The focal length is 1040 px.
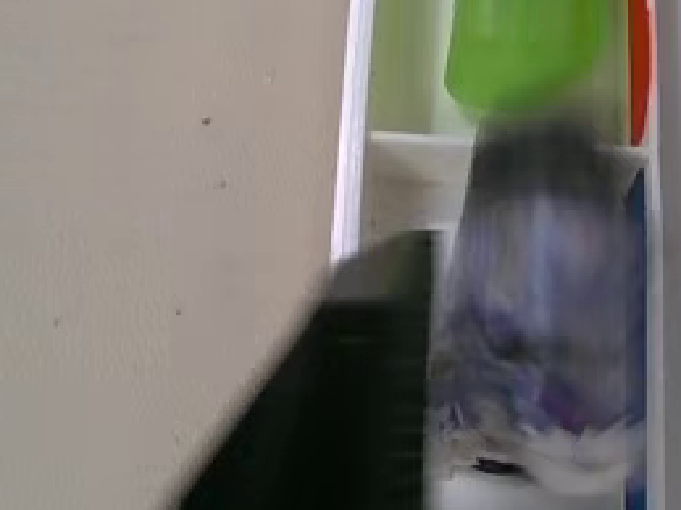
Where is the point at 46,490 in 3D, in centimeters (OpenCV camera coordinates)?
(-3.9, 3.1, 15.0)

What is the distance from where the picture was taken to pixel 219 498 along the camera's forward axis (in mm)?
73

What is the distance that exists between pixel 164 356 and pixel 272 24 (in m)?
0.05

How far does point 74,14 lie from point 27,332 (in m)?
0.05

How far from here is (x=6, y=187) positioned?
0.16 meters

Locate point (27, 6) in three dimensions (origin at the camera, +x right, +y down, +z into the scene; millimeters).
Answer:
(-48, -39, 166)

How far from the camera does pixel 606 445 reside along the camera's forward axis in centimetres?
10.9

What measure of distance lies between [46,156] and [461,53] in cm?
6.4

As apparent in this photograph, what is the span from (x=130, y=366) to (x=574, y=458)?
0.229 ft

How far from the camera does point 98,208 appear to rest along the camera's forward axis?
0.521ft

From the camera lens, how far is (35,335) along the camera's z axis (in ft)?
0.51

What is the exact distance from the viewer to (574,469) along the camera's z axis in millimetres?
110

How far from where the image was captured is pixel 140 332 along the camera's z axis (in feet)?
0.51

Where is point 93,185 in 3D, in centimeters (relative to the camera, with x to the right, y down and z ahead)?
(-3.6, -1.1, 16.0)

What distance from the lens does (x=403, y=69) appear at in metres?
0.16

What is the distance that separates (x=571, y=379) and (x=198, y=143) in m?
0.08

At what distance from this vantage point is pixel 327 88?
16.1cm

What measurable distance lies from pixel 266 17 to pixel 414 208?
1.54 inches
